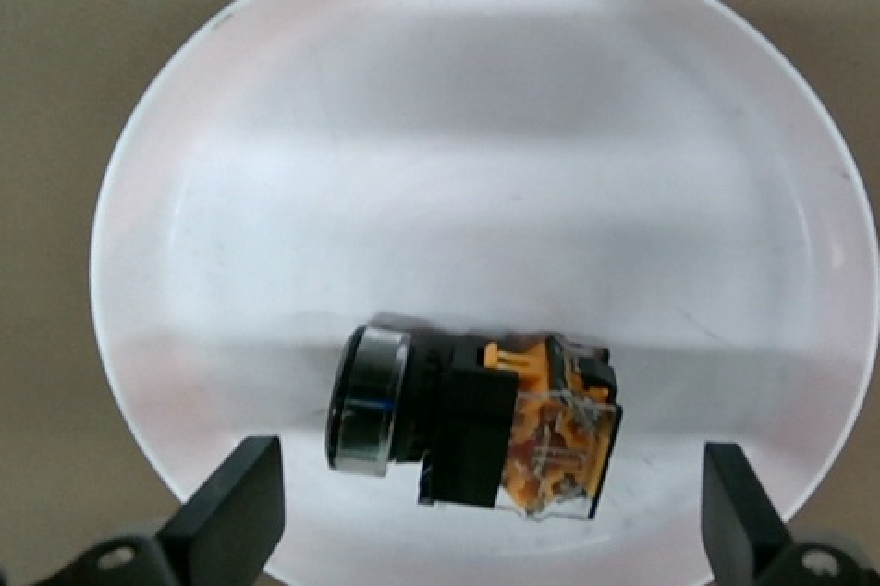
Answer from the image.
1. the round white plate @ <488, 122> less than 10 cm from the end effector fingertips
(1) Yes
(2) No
(1) Yes
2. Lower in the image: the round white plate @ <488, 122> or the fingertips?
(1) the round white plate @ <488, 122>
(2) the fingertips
(2) the fingertips
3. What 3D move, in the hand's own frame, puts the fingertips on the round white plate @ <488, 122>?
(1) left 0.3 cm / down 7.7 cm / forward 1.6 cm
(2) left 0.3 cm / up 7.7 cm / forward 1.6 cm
(2) left 0.3 cm / up 7.7 cm / forward 1.6 cm
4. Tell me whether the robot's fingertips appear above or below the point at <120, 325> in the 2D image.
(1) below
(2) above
(1) below
